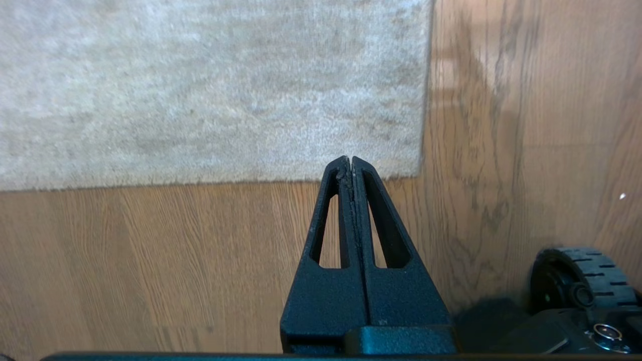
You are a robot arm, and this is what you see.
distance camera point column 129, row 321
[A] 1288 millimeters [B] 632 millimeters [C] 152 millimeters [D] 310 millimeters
[B] 632 millimeters
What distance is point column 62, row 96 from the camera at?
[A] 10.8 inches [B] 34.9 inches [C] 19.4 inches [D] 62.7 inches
[C] 19.4 inches
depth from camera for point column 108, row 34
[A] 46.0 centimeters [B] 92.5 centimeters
[A] 46.0 centimeters
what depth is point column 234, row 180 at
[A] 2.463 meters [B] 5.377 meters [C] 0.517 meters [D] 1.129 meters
[C] 0.517 meters
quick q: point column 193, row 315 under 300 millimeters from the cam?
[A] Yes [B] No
[B] No
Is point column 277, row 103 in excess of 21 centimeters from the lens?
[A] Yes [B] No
[A] Yes
